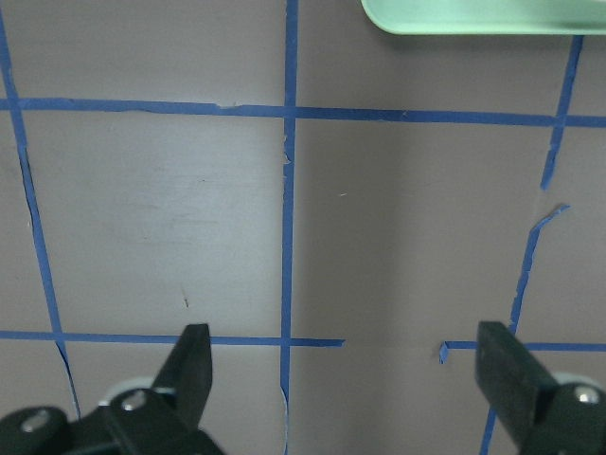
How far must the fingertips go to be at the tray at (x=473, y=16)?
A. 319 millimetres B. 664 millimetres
A
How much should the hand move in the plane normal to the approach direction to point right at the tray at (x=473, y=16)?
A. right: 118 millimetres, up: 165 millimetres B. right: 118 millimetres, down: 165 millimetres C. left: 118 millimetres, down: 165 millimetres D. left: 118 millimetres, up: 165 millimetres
A
